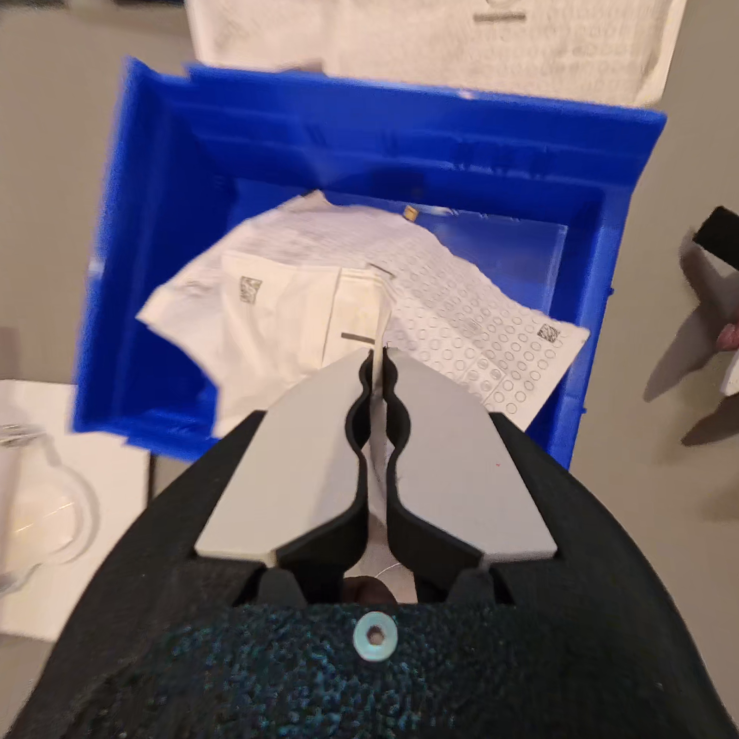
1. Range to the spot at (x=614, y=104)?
That's 24.2 centimetres.
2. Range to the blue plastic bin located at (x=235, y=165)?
That's 29.0 centimetres.
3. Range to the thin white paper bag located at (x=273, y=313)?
That's 15.6 centimetres.
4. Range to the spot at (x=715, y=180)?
That's 25.7 centimetres.
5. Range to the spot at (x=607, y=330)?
That's 26.8 centimetres.
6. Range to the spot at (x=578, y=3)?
That's 22.8 centimetres.
